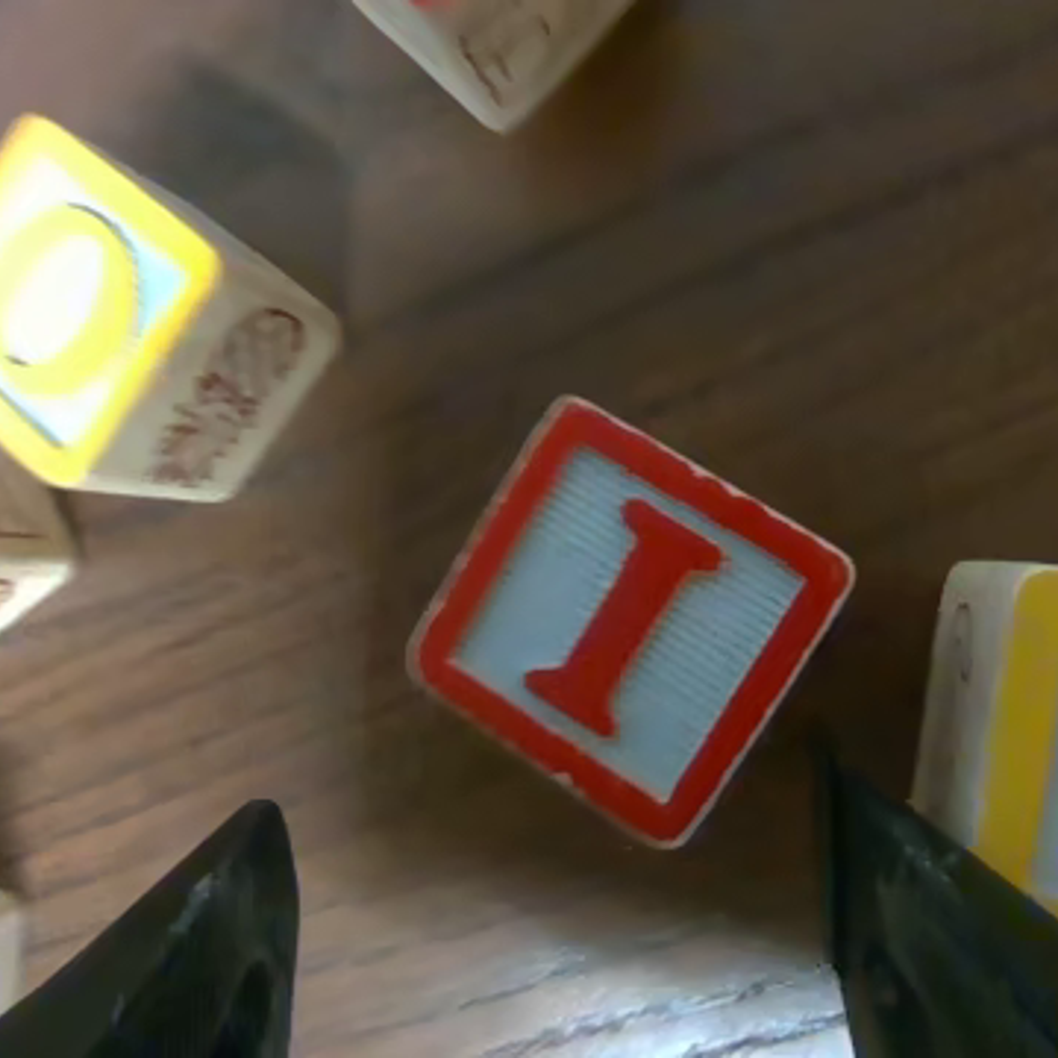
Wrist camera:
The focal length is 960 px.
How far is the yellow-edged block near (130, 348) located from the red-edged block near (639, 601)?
Estimated: 5.6 centimetres.
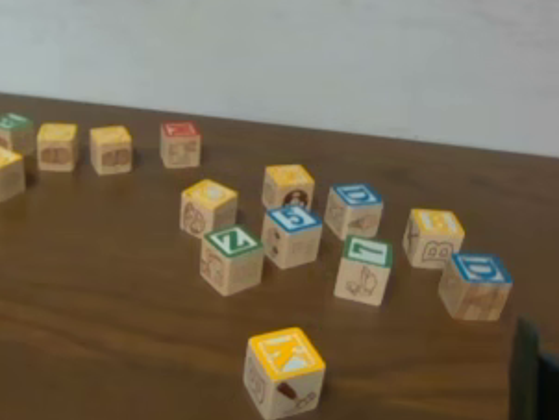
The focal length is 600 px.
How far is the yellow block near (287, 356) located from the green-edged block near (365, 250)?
Estimated: 11.3 centimetres.
